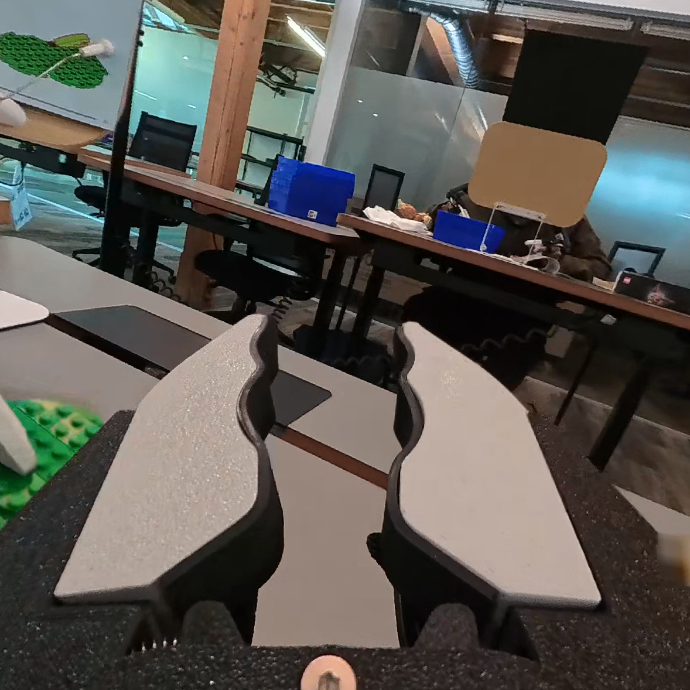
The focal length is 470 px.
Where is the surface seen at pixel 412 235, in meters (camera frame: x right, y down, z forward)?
(0.210, -0.341, 1.506)

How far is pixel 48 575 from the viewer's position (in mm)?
61

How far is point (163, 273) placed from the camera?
3.294 metres

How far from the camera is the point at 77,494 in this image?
0.073m

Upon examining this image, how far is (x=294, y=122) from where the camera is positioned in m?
4.161

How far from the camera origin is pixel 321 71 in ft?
12.341

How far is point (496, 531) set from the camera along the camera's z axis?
7.0cm

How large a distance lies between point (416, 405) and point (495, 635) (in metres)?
0.042

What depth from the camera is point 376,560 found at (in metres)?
0.244

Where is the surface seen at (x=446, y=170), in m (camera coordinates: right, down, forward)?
(0.759, -1.303, 3.607)

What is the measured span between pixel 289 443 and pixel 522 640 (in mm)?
285

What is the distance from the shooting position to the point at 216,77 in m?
2.654

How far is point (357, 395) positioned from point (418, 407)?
0.362 meters

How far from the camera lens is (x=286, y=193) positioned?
6.434 ft

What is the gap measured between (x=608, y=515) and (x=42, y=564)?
83 millimetres

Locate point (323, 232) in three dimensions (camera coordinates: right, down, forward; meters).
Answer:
(-0.077, -0.384, 1.642)

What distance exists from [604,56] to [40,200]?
4612mm
